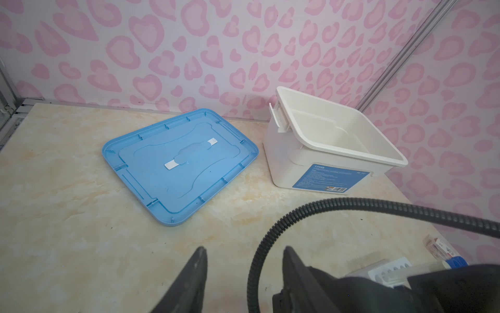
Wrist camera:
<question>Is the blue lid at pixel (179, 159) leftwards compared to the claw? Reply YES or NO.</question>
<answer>YES.</answer>
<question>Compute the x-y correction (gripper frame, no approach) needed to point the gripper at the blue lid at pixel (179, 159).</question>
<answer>15.0 cm to the left / 11.1 cm down.</answer>
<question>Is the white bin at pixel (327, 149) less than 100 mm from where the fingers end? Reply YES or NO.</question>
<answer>NO.</answer>
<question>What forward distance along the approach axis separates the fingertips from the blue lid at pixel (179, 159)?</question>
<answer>About 32.0 cm.</answer>
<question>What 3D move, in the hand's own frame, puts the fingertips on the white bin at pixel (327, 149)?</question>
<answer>17.4 cm to the right / 5.9 cm down / 25.8 cm forward.</answer>
